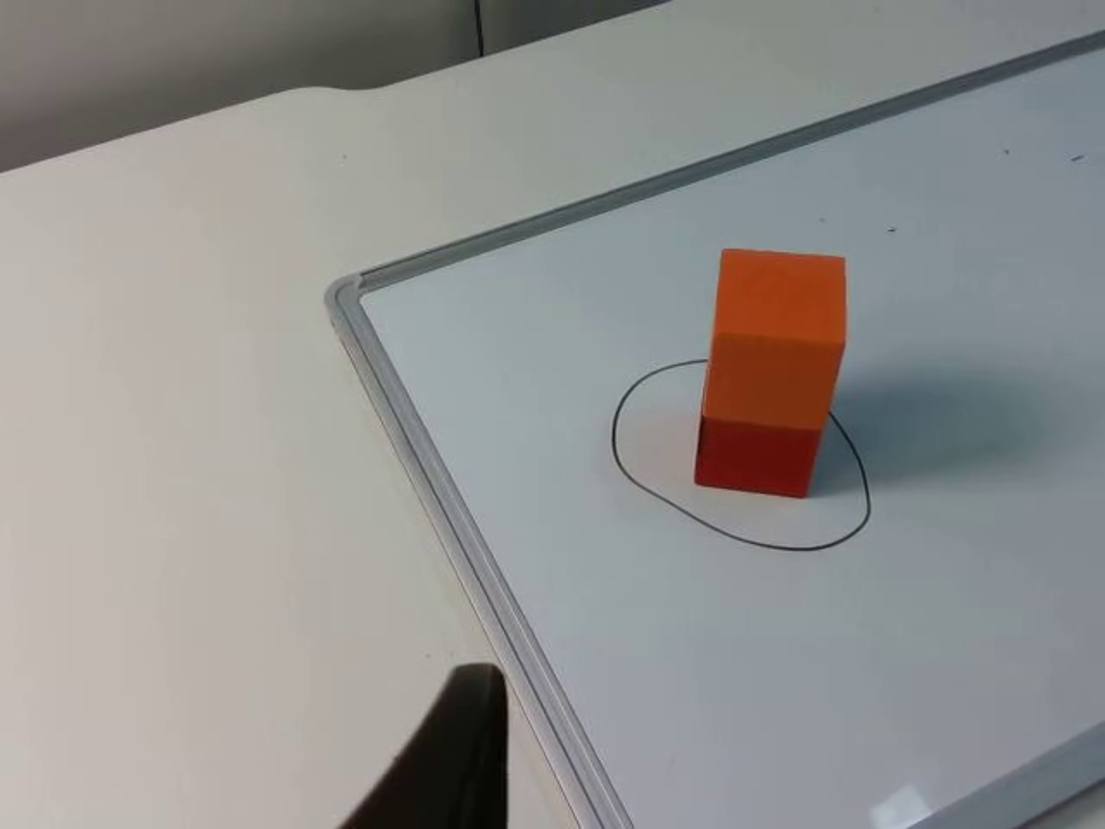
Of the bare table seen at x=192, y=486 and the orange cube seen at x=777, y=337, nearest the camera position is the orange cube.
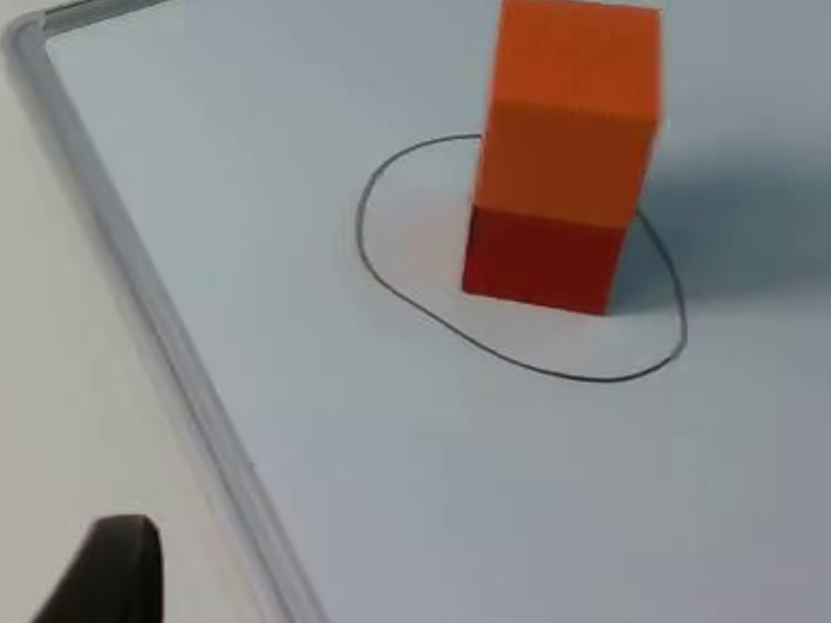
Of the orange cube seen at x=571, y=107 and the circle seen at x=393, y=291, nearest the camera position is the orange cube.
